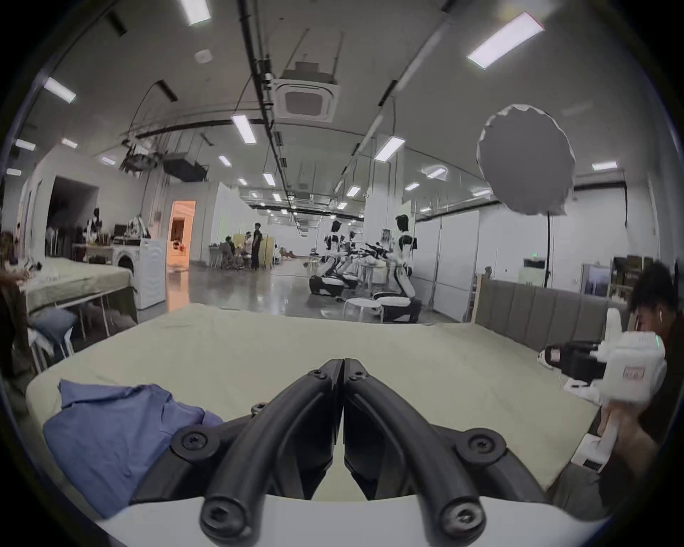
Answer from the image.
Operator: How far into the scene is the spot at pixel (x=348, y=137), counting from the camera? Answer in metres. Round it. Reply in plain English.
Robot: From where the picture was taken, the spot at pixel (x=348, y=137) is about 6.13 m away.
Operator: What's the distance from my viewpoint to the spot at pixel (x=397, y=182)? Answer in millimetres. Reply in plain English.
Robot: In this image, the depth of the spot at pixel (x=397, y=182) is roughly 6304 mm.
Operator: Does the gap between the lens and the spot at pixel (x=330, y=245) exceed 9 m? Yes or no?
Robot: no
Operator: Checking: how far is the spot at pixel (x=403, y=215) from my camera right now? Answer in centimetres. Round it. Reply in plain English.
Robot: The z-distance from the camera to the spot at pixel (x=403, y=215) is 287 cm.
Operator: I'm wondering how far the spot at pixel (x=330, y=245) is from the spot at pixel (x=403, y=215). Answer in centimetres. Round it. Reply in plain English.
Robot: The direct distance between the spot at pixel (x=403, y=215) and the spot at pixel (x=330, y=245) works out to 170 cm.
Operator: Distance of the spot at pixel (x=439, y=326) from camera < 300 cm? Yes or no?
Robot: yes
